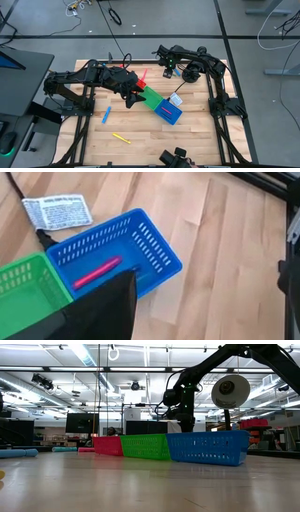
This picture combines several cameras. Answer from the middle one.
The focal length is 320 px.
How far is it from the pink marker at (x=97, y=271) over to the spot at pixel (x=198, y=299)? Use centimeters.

About 16.8 cm.

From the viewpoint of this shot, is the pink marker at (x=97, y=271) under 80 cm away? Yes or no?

Yes.

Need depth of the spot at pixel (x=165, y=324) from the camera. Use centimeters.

About 48.4 cm.

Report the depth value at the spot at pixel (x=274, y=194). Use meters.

About 0.690 m.

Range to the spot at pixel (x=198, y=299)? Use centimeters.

About 52.0 cm.

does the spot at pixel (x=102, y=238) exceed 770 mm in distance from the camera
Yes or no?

No.

